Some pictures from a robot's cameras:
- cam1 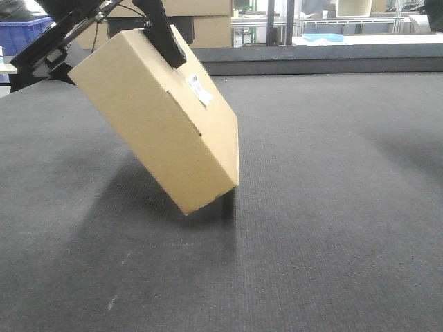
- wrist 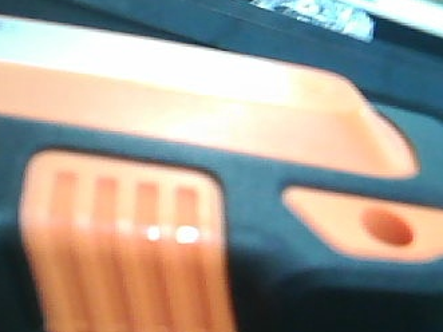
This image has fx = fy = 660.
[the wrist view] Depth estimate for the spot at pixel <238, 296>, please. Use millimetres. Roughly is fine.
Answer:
64
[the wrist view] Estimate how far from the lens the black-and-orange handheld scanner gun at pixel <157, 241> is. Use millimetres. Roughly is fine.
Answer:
63
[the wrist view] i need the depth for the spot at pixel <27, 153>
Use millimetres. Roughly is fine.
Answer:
67
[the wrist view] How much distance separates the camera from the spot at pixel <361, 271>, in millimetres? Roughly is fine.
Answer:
61
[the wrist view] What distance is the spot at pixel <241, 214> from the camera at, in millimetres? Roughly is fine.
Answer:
66
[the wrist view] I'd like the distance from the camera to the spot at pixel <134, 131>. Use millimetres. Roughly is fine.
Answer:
72
